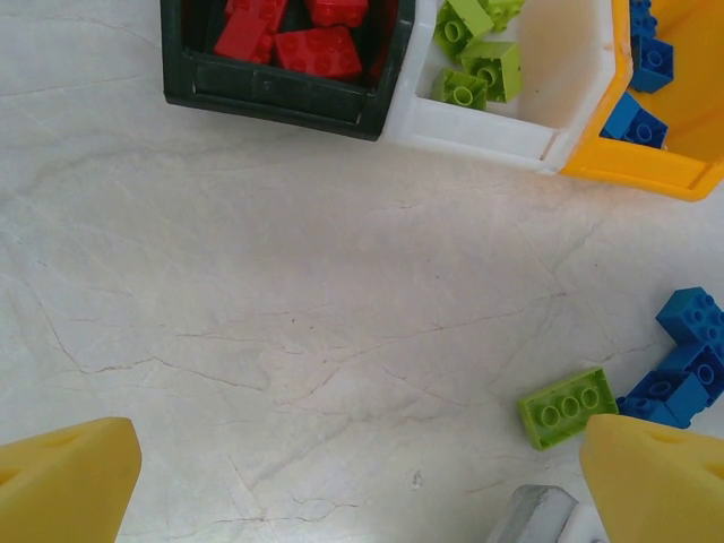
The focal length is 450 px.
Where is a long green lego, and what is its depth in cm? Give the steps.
Position in the image: (454, 87)
Opposite edges: (433, 82), (486, 95)
Span in pixels = sqrt((486 - 433)^2 + (95 - 82)^2) = 55 px
Physical span: about 3.5 cm
Distance from the camera = focal length * physical span / span in pixels = 450 * 3.5 / 55 = 28.6 cm
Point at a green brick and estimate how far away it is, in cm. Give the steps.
Position in the image: (557, 412)
Opposite edges: (556, 382), (578, 432)
Span in pixels = sqrt((578 - 556)^2 + (432 - 382)^2) = 55 px
Physical span: about 3.5 cm
Distance from the camera = focal length * physical span / span in pixels = 450 * 3.5 / 55 = 28.6 cm
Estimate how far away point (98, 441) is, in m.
0.08
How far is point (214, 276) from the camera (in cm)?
25.1
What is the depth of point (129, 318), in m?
0.24
